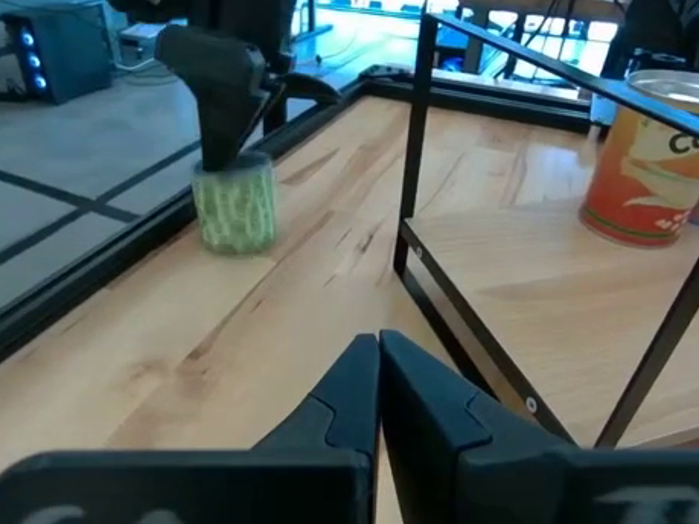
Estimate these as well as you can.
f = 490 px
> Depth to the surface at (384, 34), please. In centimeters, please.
around 392cm
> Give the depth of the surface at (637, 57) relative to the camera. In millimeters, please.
around 561mm
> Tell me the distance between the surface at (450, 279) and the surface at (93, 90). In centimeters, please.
around 341cm
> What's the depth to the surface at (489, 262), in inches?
around 13in
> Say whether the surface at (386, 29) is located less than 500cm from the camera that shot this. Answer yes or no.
yes
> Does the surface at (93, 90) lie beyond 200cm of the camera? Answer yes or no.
yes
